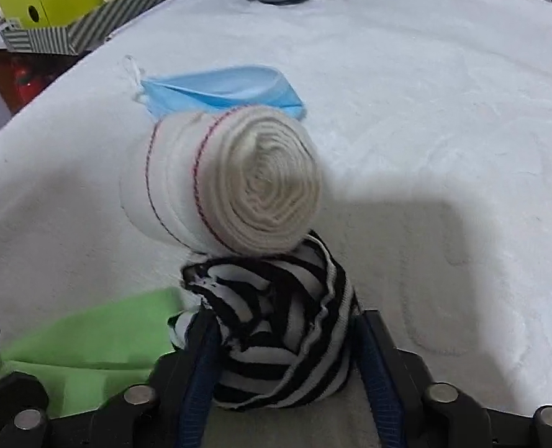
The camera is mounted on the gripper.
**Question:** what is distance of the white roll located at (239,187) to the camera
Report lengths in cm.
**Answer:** Approximately 9.9 centimeters

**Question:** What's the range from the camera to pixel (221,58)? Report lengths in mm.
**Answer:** Approximately 249 millimeters

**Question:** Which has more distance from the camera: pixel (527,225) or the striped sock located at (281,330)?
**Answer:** Pixel (527,225)

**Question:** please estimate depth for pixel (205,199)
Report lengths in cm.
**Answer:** Approximately 9.7 centimeters

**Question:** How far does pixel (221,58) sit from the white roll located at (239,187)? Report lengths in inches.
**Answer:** Approximately 7.3 inches

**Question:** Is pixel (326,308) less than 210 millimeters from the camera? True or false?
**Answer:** True

